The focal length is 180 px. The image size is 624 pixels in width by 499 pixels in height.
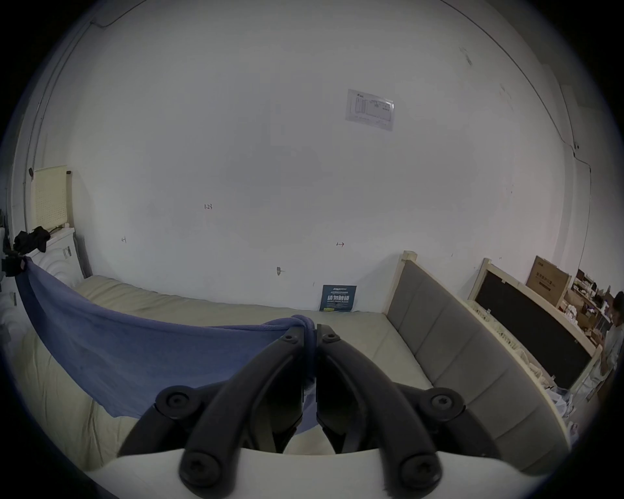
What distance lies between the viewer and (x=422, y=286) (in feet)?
2.125

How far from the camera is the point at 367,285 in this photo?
932 millimetres

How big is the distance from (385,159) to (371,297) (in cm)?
70.3

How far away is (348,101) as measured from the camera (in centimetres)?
61.6

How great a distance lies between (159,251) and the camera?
760mm

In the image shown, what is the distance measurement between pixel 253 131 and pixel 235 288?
0.739m

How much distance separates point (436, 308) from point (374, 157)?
66.0cm

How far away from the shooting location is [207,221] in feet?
2.445

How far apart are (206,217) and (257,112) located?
0.514 metres

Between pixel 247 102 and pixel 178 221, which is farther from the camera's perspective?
pixel 178 221

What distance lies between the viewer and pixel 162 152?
1.978ft

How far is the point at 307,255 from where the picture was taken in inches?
33.30

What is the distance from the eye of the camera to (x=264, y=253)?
0.824 meters

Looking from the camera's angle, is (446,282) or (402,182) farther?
(446,282)

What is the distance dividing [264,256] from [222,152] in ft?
1.651

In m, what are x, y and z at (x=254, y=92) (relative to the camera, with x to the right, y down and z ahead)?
(-0.243, -0.665, 0.570)

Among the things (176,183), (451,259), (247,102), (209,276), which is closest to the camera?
(247,102)

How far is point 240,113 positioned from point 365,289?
1.033 m

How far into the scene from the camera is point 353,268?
888mm

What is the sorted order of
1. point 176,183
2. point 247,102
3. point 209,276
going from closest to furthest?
point 247,102
point 176,183
point 209,276

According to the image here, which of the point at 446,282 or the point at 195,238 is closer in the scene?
the point at 195,238

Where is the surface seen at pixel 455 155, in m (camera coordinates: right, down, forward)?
(0.779, -0.512, 0.717)

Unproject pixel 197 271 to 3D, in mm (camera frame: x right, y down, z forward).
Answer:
(-582, 110, 819)
